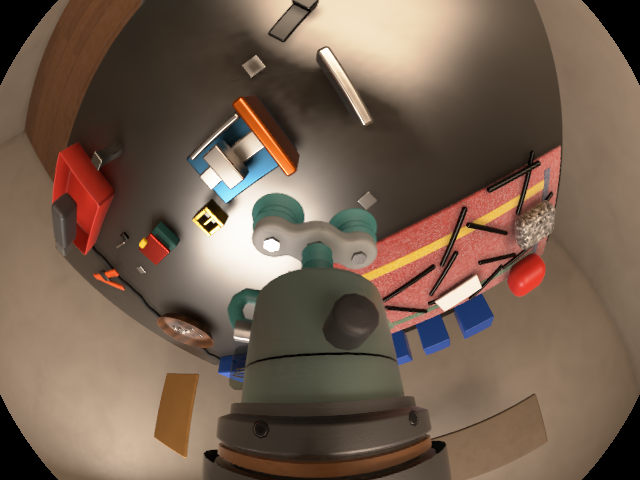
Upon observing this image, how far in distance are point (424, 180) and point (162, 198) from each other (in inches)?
18.73

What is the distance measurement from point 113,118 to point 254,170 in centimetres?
31.0

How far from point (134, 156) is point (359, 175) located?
40.4 centimetres

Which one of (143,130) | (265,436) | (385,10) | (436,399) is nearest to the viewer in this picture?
(265,436)

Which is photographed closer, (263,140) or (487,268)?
(263,140)

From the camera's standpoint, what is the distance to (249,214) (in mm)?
359

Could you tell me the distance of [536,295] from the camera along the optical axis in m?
1.215

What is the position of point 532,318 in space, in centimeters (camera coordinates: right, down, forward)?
(188.3, 69.6, 113.2)

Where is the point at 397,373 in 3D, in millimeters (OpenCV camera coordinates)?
(22, 38, 50)

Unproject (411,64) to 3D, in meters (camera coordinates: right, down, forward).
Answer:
(0.127, -0.244, 0.208)

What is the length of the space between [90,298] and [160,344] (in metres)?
0.856

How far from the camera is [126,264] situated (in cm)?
43.3

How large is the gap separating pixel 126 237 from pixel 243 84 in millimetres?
435

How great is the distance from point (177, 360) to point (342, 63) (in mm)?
2569

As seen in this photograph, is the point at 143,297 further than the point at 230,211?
Yes

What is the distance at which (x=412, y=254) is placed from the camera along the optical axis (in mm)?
418

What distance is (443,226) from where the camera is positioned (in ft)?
1.233

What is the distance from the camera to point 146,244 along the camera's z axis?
0.337 m

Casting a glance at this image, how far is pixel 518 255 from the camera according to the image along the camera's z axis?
1.439 feet

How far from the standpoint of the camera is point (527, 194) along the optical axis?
12.64 inches

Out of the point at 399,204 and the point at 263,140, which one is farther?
the point at 399,204

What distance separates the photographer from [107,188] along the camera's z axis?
0.275m

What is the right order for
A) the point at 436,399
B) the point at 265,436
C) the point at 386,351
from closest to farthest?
1. the point at 265,436
2. the point at 386,351
3. the point at 436,399
